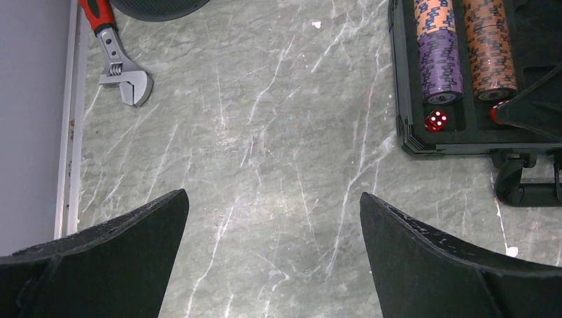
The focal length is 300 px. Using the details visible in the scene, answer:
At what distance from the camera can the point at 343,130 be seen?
0.368 m

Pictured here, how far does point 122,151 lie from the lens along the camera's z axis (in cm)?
39.2

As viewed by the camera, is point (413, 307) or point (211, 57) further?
point (211, 57)

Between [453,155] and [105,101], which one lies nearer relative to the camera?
[453,155]

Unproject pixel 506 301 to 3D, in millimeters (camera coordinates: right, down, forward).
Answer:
(39, 25, 51)

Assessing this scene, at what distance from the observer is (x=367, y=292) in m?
0.329

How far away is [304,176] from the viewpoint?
36.2cm

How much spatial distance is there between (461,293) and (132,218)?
97 millimetres

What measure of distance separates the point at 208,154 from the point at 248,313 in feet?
0.629

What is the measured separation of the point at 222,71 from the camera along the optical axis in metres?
0.400

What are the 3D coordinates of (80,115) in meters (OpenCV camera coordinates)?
(-0.272, -0.058, 0.411)

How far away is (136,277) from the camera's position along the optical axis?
0.326 feet

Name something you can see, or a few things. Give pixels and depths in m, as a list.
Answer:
- red-handled wrench (117, 56): 0.408 m
- case handle (535, 190): 0.312 m

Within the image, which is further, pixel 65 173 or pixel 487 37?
pixel 65 173

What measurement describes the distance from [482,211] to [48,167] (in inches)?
21.76

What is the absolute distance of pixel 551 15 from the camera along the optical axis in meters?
0.339

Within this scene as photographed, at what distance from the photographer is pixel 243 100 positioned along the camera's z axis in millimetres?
389

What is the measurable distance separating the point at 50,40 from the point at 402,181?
1.728ft
